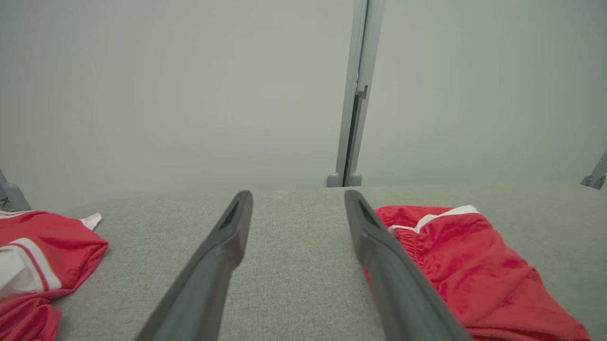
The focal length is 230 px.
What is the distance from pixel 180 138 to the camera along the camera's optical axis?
0.645 m

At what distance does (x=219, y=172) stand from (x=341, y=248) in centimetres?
54.4

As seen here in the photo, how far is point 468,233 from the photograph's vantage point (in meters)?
0.246

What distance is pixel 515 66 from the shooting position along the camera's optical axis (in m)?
0.648

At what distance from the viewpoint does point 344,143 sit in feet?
2.364

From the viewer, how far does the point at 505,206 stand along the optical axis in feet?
1.222

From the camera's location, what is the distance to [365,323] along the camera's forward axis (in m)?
0.193

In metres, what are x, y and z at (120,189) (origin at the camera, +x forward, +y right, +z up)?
(0.694, -0.556, -0.022)

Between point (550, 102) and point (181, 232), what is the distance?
109.0 cm

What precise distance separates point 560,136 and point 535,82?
0.270m

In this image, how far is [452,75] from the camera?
64.4 centimetres

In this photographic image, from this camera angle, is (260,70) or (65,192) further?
(65,192)

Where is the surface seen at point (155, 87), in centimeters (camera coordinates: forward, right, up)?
(57.6, -37.2, 23.7)

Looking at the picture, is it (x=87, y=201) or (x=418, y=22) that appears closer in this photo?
(x=418, y=22)

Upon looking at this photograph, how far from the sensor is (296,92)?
24.65 inches

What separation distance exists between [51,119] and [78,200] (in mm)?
254

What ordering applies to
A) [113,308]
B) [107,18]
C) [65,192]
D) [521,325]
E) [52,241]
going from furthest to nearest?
[65,192]
[107,18]
[52,241]
[113,308]
[521,325]

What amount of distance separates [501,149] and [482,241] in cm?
76.3

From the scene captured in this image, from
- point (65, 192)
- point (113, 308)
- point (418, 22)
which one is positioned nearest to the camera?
point (113, 308)

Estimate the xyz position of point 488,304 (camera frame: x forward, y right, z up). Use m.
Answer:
(0.172, 0.141, -0.094)

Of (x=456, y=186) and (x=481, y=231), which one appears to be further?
(x=456, y=186)

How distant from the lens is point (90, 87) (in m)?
0.553

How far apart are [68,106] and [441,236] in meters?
0.845
